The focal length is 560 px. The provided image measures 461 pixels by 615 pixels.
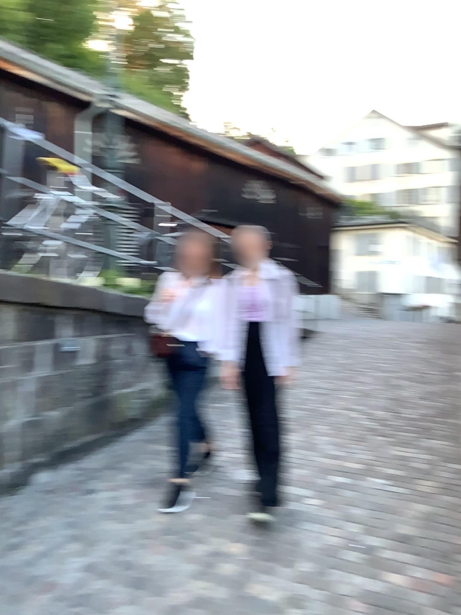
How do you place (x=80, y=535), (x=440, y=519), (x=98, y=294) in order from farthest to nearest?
(x=98, y=294) > (x=440, y=519) > (x=80, y=535)

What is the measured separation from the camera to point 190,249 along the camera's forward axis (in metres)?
3.62

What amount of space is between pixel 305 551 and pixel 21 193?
2855mm

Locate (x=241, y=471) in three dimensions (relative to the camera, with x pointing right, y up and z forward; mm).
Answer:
(76, -1146, 3965)

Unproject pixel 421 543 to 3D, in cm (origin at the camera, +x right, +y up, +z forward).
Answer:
(101, -125, 302)

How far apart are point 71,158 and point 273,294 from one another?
2039mm

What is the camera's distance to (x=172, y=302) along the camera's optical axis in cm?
363

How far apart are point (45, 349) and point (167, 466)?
1190 mm

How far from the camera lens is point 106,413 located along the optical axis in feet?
15.0

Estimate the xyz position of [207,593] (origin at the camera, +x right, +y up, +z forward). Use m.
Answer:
(-0.11, -1.28, 2.54)

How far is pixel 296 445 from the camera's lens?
15.0 feet

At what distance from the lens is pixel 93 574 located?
2669 mm

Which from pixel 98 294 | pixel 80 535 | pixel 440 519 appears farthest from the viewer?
pixel 98 294

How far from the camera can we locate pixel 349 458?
426 cm

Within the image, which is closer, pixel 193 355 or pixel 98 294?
pixel 193 355

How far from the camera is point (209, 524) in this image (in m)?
3.18

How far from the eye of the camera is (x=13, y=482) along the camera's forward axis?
356cm

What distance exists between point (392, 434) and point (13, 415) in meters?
3.03

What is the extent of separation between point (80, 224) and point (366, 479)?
117 inches

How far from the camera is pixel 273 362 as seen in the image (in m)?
3.41

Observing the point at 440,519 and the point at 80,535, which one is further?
the point at 440,519

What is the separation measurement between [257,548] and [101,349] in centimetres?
213
